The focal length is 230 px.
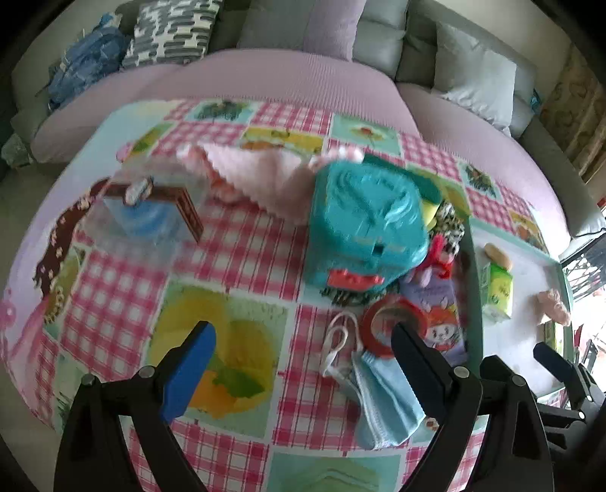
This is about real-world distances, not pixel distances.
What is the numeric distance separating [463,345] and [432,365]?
14.7 centimetres

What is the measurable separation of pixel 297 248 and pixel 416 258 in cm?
11.5

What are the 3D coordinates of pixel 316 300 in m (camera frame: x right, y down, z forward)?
(0.013, 0.035, 0.198)

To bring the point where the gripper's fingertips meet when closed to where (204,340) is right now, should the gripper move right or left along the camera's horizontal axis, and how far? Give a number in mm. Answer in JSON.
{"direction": "left", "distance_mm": 45}

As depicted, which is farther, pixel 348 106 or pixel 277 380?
pixel 348 106

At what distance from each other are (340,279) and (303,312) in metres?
0.046

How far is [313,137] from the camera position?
299 millimetres

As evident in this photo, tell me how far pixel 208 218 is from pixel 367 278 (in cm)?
16.4

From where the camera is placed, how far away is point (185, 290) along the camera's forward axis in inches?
7.34

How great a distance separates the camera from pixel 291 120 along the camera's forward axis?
0.314 m

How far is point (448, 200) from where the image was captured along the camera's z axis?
284mm

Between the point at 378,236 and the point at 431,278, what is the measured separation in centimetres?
11.2

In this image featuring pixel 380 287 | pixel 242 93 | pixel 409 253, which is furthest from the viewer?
pixel 242 93

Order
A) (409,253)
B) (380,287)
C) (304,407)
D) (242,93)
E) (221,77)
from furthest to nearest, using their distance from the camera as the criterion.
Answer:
(221,77) > (242,93) > (380,287) > (304,407) > (409,253)

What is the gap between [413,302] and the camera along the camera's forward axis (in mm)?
194

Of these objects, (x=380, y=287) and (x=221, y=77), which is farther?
(x=221, y=77)

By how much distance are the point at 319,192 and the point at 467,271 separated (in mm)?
202

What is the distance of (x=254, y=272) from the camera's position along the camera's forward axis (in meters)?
0.202

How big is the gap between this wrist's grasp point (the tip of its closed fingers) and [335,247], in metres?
0.046

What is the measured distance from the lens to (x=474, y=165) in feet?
1.146

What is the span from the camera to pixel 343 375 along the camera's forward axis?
0.168 m

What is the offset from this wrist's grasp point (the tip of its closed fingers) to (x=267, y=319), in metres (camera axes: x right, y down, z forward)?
(-0.028, 0.014, 0.055)

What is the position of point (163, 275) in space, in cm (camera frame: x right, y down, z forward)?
(-12.9, 1.4, 18.9)

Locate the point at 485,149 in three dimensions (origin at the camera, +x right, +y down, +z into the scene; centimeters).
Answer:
(48.7, -29.6, 42.0)

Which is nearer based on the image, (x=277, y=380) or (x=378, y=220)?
(x=378, y=220)

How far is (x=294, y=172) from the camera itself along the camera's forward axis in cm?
17.1

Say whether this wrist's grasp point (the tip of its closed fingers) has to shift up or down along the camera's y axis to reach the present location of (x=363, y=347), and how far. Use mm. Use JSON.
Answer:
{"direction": "down", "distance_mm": 35}
